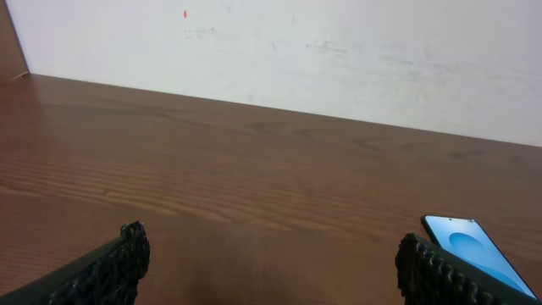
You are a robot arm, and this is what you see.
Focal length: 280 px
What forward distance along the approach axis separates the fingertips from the phone @ (x=458, y=234), in mm? Format: JSON
Answer: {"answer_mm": 189}
Is the tool tip left of the phone @ (x=458, y=234)? Format: JSON
Answer: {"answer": true}
